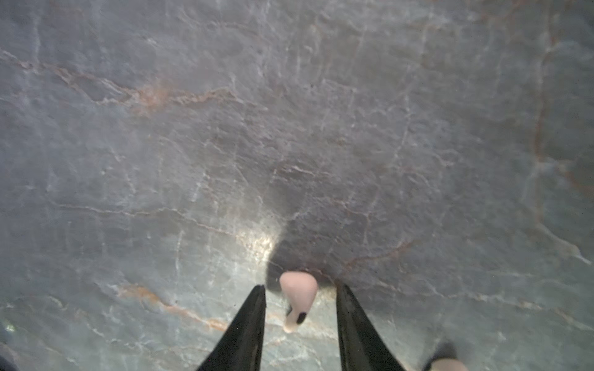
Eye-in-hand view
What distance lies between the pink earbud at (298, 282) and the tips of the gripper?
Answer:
0.008 m
